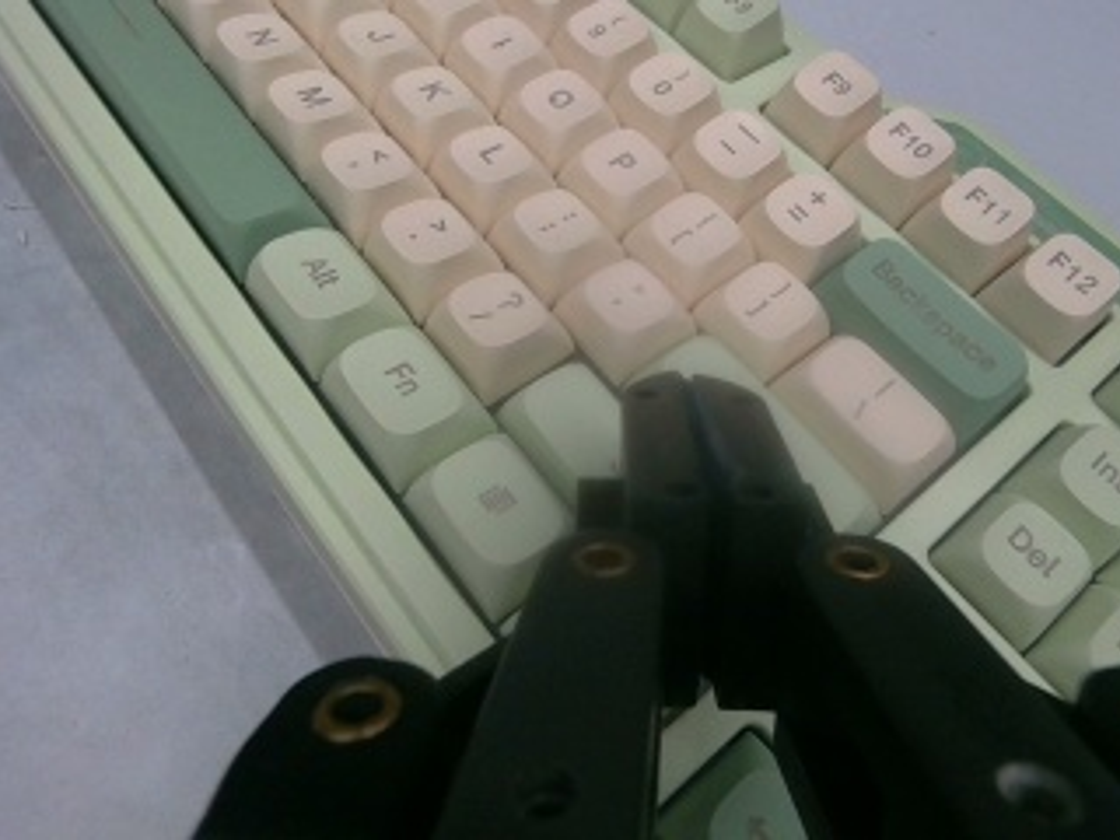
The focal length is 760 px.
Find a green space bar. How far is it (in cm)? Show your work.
Position in the image: (229, 180)
Edges: (137, 146), (219, 86)
Span in the image = sqrt((219 - 137)^2 + (146 - 86)^2) = 102 px
True span ≈ 1.8 cm
Distance = focal length * true span / span in the image = 760 * 1.8 / 102 = 13.4 cm
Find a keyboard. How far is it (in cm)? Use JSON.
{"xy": [467, 208], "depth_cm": 13.2}
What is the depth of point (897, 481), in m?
0.115
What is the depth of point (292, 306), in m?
0.114
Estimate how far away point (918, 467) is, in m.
0.116
